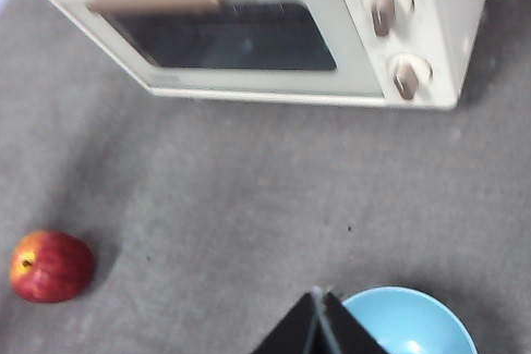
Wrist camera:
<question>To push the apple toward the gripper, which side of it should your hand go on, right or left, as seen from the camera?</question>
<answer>Left</answer>
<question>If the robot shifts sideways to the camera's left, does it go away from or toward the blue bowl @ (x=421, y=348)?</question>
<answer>Away from</answer>
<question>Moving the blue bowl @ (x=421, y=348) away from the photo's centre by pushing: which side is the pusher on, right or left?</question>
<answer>Left</answer>
